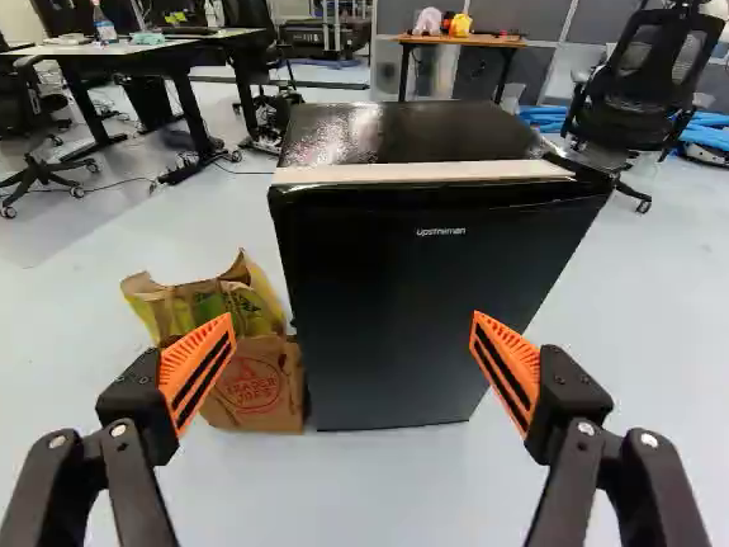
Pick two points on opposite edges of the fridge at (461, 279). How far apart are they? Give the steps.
Actual span ~ 81.9 cm
Endpoints: (454, 101), (468, 419)
Span in the image = sqrt((468 - 454)**2 + (419 - 101)**2) = 318 px
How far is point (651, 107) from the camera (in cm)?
145.9
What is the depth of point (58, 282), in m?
1.320
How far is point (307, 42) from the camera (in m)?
4.940
